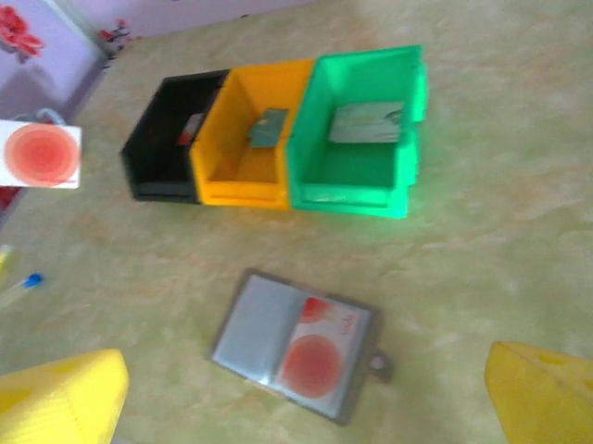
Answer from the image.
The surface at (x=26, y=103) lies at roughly 29.2 in from the camera.
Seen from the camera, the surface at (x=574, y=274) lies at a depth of 11.6 in.
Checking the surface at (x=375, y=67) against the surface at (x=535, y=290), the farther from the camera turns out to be the surface at (x=375, y=67).
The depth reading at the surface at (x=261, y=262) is 15.9 in.
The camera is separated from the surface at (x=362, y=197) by 14.0 in.
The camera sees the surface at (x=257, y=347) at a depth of 13.7 in.
